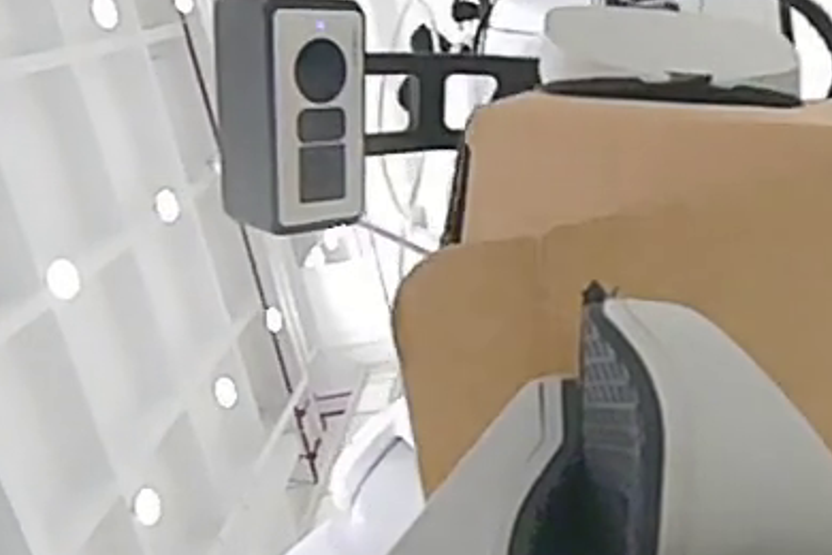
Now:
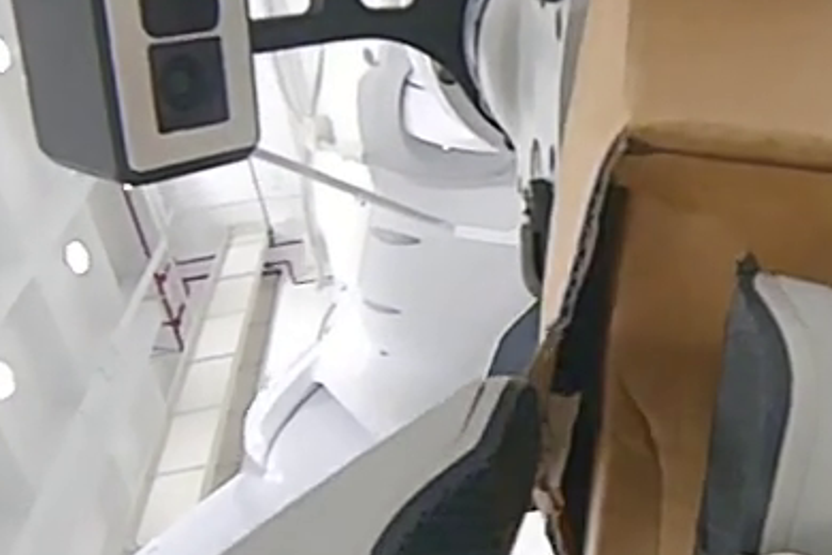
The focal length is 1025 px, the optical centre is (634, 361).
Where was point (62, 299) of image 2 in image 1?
[209, 432]
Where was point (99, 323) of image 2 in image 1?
[241, 455]
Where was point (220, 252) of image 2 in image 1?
[356, 390]
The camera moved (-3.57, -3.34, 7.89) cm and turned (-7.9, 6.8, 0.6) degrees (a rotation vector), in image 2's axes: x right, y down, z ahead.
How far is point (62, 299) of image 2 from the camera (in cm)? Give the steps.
Match in image 1: (209, 432)
Lens distortion: too large to triangulate
Depth ≈ 593.6 cm
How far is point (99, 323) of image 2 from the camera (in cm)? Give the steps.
Match in image 1: (241, 455)
Lens distortion: too large to triangulate
Depth ≈ 621.4 cm
